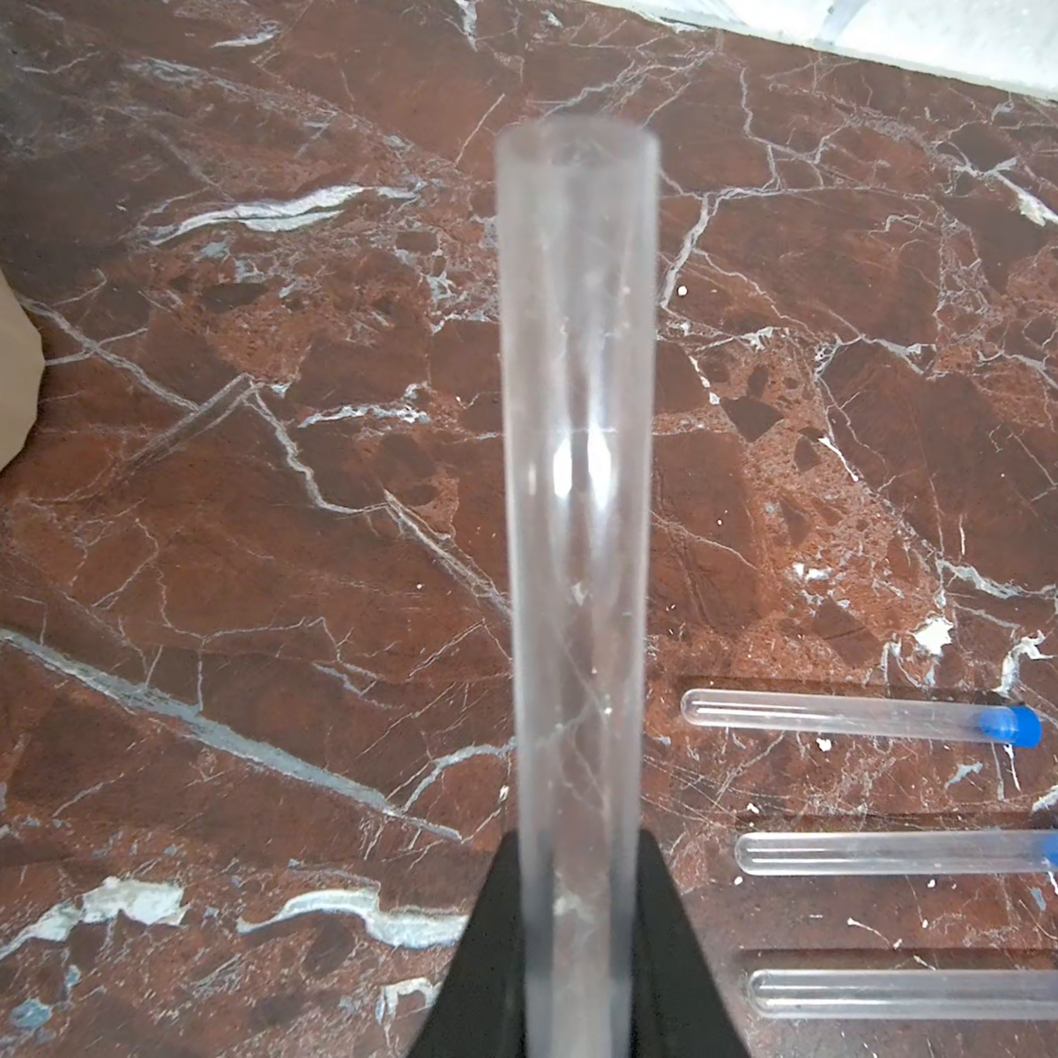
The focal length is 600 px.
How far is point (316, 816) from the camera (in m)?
0.216
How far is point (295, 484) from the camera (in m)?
0.252
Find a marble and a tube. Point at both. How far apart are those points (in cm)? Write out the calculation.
Marble: pixel (124, 758), depth: about 21.2 cm
Tube: pixel (947, 721), depth: about 25.8 cm
Difference across the image: about 32.2 cm
Depth difference = 25.8 - 21.2 = 4.6 cm
Straight-line distance = sqrt(difference across the image^2 + depth difference^2) = sqrt(32.2^2 + 4.6^2) = 32.5 cm
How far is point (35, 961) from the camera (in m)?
0.191
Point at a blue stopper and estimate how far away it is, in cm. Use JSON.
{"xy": [1012, 725], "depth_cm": 25.9}
